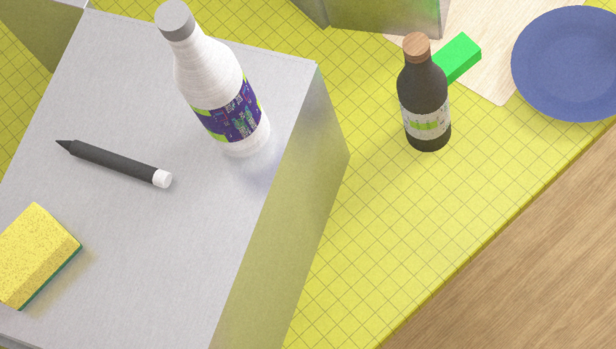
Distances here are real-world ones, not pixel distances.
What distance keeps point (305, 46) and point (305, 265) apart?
1.082 feet

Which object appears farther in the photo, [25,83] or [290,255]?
[25,83]

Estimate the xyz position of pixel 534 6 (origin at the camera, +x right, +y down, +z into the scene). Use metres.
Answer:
(0.308, -0.229, 1.212)

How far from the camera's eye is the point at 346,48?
1.243 metres

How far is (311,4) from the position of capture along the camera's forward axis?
1.205m

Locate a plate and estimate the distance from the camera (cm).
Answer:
(568,63), 116.7 cm

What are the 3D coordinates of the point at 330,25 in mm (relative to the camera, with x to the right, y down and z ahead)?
(32, -210, 1251)

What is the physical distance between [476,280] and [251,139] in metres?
1.142

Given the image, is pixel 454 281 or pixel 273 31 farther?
pixel 454 281

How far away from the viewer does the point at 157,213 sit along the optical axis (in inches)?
36.20

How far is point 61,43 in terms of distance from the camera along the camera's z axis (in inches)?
46.36

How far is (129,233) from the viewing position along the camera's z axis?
91.7 centimetres

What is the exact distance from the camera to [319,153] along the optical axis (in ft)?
3.424

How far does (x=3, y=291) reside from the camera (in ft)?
2.873

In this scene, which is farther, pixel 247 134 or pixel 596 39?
pixel 596 39

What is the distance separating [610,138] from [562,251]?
0.288 meters

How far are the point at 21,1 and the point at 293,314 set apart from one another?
51.0 centimetres

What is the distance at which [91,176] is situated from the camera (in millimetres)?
950
